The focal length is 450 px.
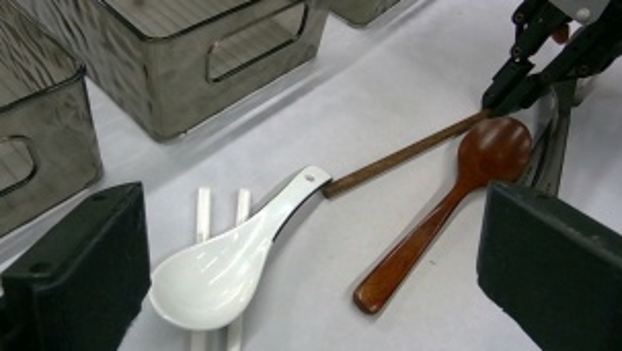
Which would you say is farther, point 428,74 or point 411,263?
point 428,74

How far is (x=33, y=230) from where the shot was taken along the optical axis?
8.46 inches

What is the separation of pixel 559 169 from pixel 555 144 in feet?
0.073

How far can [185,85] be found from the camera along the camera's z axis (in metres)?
0.242

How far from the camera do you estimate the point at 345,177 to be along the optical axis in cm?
27.4

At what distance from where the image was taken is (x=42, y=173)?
0.201 metres

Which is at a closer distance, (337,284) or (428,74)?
(337,284)

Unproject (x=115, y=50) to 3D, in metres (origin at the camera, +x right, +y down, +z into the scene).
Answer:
(-0.106, -0.068, 0.234)

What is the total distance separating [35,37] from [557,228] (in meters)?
0.229

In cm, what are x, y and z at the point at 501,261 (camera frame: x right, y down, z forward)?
(3.8, 1.7, 9.2)

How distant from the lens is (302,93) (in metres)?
0.318

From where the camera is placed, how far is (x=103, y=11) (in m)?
0.218

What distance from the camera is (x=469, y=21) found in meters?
0.423

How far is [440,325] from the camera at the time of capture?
23.4 cm

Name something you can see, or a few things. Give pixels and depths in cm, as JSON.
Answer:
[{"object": "white spoon", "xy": [228, 267], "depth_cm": 21.4}]

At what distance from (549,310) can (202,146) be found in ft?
0.731

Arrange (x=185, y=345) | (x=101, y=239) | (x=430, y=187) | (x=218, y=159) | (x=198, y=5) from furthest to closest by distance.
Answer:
(x=198, y=5)
(x=430, y=187)
(x=218, y=159)
(x=185, y=345)
(x=101, y=239)

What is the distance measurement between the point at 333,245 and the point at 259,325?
2.42 inches
